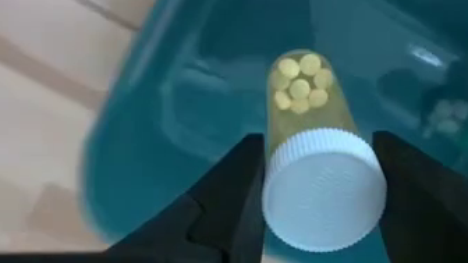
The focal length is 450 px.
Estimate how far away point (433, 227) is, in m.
0.077
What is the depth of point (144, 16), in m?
0.222
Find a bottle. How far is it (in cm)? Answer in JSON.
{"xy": [325, 180], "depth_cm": 8.9}
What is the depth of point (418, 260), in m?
0.084
